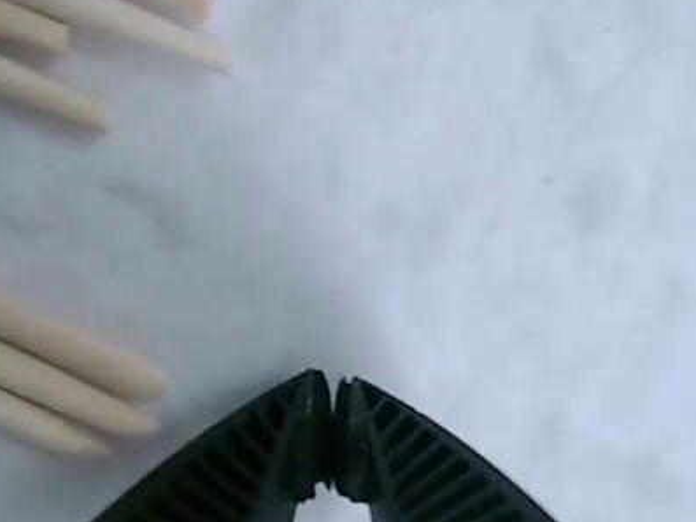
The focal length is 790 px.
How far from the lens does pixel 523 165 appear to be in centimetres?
15.2

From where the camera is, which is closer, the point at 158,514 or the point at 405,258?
the point at 158,514

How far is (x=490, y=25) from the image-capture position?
151 mm

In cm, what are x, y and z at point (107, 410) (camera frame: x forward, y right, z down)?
(13.5, -4.1, 2.6)

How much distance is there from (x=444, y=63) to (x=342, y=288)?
0.05 m

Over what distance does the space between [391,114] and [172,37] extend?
0.04 m

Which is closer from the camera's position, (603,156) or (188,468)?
(188,468)

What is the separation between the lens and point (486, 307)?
0.15 metres

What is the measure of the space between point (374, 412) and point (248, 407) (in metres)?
0.02

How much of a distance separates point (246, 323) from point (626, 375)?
76 millimetres

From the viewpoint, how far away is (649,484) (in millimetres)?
156

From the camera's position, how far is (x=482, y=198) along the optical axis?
15.1 cm

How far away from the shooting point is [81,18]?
137 millimetres

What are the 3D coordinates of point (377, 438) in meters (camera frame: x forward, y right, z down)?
(0.115, 0.004, 0.026)

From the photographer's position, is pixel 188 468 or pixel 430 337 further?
pixel 430 337

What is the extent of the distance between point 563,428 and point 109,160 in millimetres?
98

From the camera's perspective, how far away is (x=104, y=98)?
14.0 cm

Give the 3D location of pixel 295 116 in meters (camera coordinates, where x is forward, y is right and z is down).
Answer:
(0.145, -0.009, -0.026)

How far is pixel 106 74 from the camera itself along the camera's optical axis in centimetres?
14.0

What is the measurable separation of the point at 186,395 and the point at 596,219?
0.280 feet

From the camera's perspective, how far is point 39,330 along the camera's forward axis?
13.4 cm
